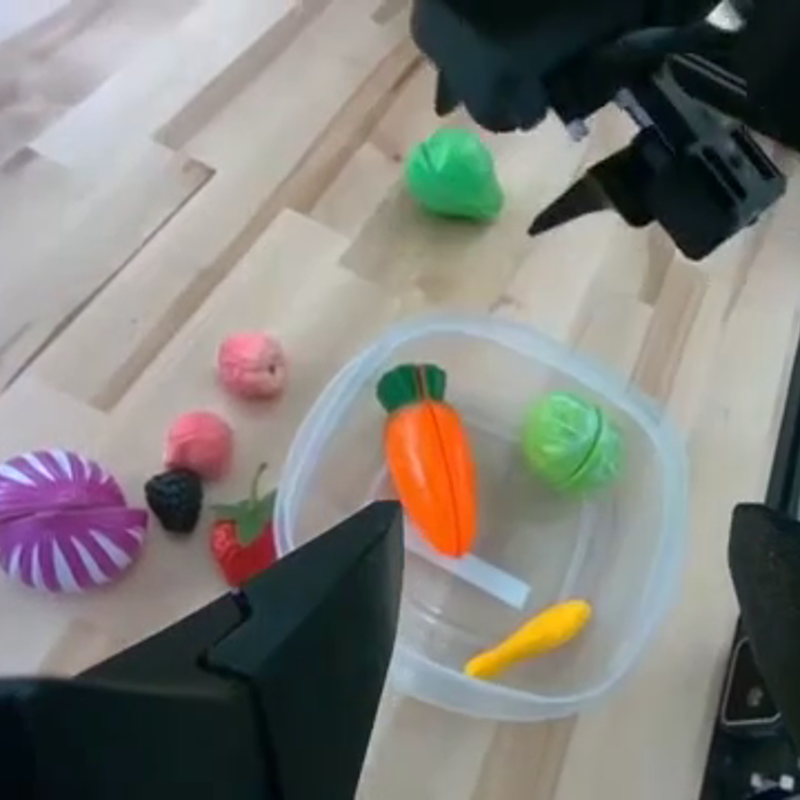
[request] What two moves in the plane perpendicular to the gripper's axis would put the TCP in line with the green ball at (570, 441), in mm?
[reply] right 20 millimetres; down 75 millimetres
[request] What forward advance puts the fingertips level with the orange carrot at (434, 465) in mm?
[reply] around 193 millimetres
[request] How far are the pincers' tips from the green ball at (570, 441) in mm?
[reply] around 229 millimetres
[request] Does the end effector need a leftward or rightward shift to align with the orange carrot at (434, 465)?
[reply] left
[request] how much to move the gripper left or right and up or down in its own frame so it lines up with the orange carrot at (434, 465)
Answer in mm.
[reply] left 42 millimetres; down 78 millimetres
